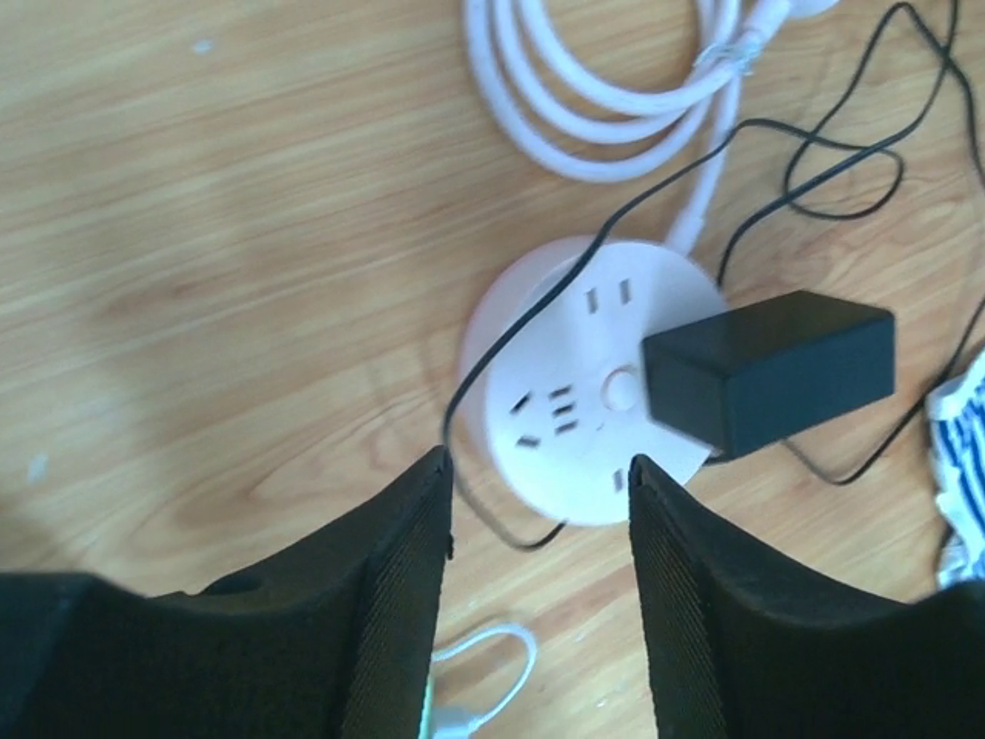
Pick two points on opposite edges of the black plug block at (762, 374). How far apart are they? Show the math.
True span ≈ 8.2 cm
Endpoints: (650, 410), (895, 333)
Span in the image = √((895 - 650)² + (410 - 333)²) = 257 px
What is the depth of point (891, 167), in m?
0.30
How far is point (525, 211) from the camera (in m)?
0.23
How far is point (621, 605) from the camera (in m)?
0.29
